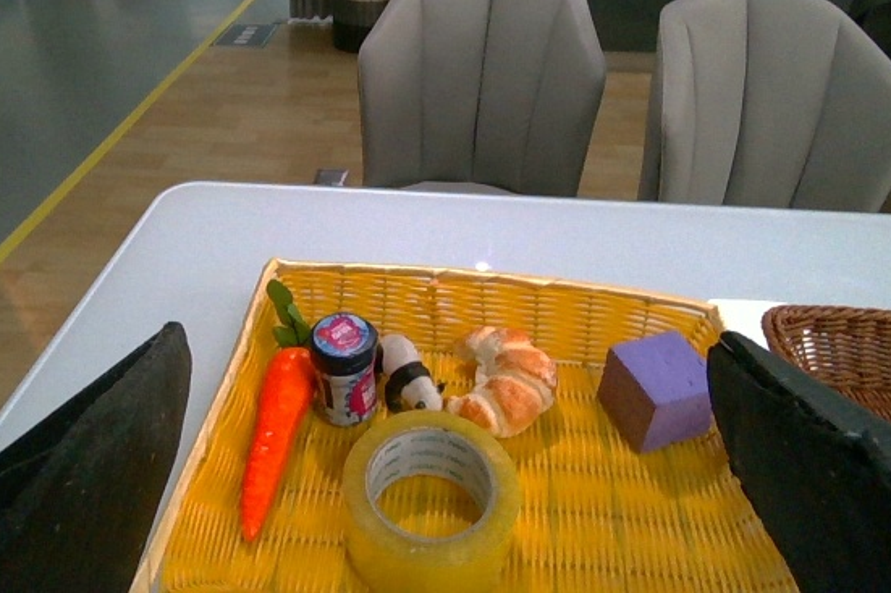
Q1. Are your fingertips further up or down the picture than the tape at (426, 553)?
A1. Up.

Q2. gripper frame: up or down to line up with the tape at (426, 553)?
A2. Down.

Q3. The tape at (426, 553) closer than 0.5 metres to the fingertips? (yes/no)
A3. Yes.

